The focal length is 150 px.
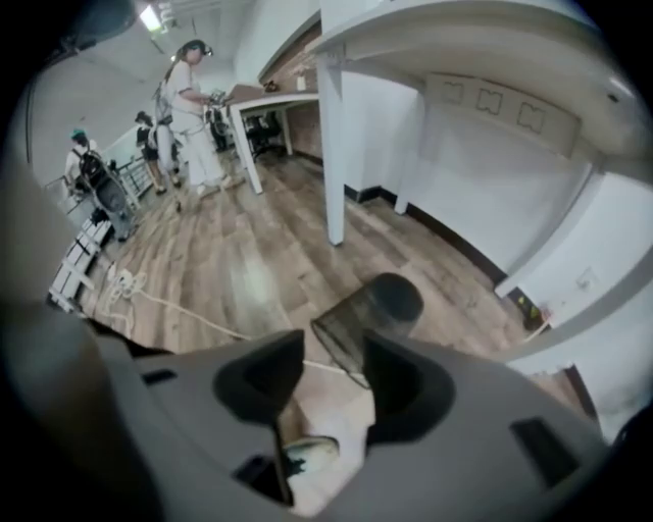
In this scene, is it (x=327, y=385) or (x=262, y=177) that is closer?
(x=327, y=385)

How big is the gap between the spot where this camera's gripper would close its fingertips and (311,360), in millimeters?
437

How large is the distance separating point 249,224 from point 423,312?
3.483 feet

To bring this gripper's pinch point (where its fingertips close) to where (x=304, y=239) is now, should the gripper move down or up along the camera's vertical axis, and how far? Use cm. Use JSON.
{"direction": "up", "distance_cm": 15.1}

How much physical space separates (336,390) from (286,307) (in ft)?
1.102

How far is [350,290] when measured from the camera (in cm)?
60.1

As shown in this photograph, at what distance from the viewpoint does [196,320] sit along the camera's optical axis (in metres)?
0.511

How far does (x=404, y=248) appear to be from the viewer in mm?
735

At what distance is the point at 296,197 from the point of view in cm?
112.6

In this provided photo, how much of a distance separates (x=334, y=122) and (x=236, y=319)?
76.1 cm

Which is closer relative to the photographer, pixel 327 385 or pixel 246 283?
pixel 327 385

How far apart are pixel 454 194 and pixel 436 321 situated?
605 millimetres

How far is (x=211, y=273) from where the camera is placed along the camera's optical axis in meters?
0.673

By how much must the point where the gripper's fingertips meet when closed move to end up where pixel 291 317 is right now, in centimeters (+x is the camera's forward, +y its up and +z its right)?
(42.7, -16.8, -13.1)

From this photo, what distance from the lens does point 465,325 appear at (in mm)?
458

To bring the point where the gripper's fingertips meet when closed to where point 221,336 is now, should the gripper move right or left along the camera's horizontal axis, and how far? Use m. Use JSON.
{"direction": "left", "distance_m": 0.400}

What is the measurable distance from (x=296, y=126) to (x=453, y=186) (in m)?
2.049

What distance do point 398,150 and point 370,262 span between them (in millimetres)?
686

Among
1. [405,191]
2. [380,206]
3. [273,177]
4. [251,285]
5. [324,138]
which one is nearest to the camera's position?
[324,138]

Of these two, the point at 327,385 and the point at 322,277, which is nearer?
the point at 327,385

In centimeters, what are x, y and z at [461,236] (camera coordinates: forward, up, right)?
(65.4, 11.3, 69.7)

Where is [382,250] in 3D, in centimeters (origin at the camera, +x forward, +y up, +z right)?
(73.1, 3.6, 26.2)

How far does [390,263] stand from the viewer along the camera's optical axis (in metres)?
0.677

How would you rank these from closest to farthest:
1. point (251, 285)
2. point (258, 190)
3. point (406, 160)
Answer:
1. point (251, 285)
2. point (406, 160)
3. point (258, 190)

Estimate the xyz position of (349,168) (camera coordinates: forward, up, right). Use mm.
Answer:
(938, 595, 138)

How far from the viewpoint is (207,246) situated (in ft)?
2.674

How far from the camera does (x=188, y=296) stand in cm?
58.7
